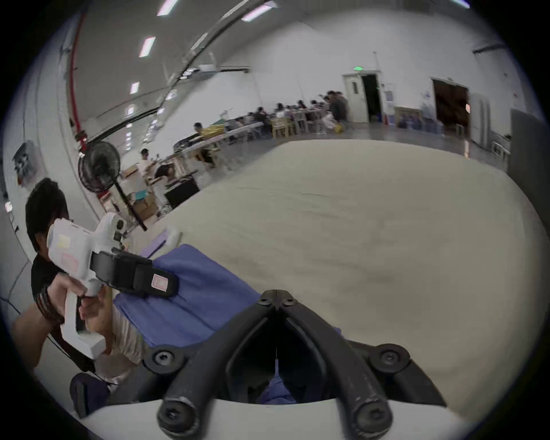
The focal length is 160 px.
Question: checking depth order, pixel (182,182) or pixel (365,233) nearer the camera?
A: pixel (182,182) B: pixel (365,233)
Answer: B

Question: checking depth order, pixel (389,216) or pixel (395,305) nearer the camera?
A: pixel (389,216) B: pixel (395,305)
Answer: B

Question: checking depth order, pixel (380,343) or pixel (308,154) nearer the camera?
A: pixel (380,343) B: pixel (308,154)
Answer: A

